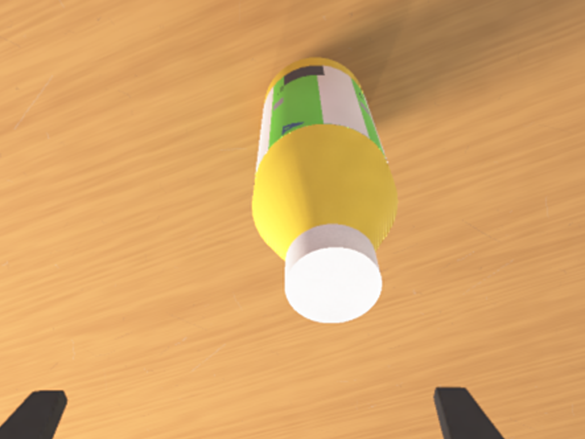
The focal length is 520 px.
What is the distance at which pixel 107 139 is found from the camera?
30.6 cm

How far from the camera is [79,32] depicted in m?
0.28

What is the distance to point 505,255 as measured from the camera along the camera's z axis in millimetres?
350

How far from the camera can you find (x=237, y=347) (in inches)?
15.51

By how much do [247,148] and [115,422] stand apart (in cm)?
28.1

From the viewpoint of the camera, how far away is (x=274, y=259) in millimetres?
351

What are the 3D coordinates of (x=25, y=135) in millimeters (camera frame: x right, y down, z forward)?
(-153, -48, 304)

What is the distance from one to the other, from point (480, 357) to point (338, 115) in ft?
0.90

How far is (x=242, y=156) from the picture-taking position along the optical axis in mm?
311

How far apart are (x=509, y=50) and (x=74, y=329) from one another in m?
0.34

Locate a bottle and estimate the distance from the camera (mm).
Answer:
[324, 189], 176 mm

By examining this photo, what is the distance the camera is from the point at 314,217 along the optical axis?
0.17 meters

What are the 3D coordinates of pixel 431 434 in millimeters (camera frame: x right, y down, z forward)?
(123, 190, 452)

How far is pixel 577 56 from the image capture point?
28.1 cm
